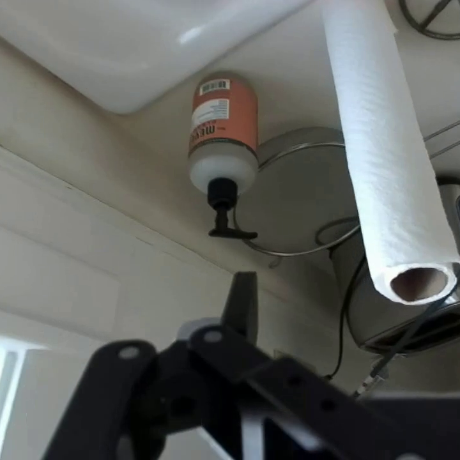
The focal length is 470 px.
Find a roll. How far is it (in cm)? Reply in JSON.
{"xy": [411, 250], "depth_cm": 26.5}
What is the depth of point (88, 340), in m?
0.419
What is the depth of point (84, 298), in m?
0.441
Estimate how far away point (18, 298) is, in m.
0.388
